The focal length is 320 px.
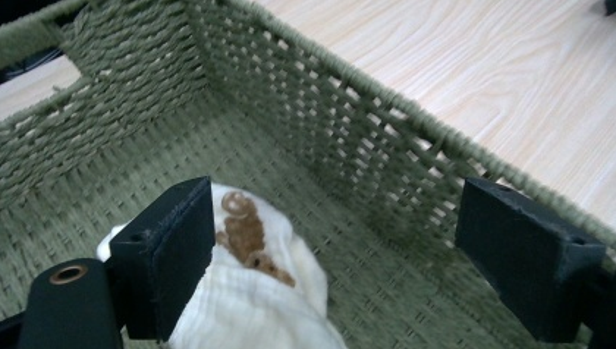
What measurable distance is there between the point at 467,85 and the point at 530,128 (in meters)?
0.07

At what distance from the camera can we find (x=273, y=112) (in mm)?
234

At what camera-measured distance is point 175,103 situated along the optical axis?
0.28 meters

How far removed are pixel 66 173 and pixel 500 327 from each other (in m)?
0.33

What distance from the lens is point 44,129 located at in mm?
223

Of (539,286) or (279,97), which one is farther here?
(279,97)

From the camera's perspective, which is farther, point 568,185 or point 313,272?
point 568,185

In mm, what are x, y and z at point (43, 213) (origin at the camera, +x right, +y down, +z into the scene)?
(-203, 30, 241)

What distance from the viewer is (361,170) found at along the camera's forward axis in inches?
7.54

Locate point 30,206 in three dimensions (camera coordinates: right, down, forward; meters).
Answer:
(-0.216, 0.025, 0.243)

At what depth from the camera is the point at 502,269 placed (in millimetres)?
79

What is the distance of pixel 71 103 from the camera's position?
224 mm

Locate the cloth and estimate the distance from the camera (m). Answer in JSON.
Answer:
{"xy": [254, 292], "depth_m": 0.183}

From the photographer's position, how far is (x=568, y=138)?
264mm

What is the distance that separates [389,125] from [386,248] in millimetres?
106

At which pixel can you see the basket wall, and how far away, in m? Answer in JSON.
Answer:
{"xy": [349, 122], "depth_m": 0.168}

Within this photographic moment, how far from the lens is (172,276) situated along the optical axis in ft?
0.23

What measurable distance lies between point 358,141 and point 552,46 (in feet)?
0.96

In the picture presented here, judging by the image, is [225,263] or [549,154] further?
[549,154]
